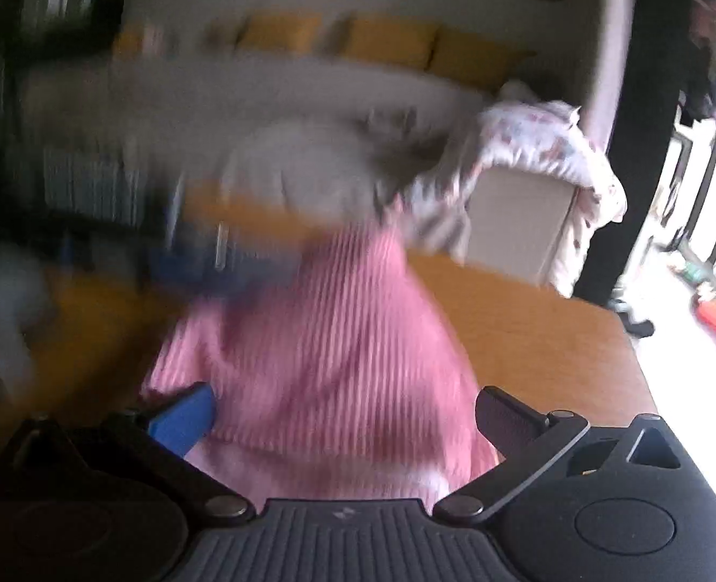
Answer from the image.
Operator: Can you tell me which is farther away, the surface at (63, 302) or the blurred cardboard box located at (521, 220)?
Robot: The blurred cardboard box located at (521, 220), by depth.
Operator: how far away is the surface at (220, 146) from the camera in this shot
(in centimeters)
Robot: Maybe 106.1 cm.
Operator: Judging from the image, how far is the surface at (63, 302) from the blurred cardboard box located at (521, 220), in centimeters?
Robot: Approximately 83.7 cm.
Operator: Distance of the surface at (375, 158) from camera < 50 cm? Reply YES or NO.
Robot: NO
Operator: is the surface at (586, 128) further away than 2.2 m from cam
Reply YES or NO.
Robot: NO
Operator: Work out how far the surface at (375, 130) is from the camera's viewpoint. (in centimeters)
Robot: Estimated at 130.5 cm.
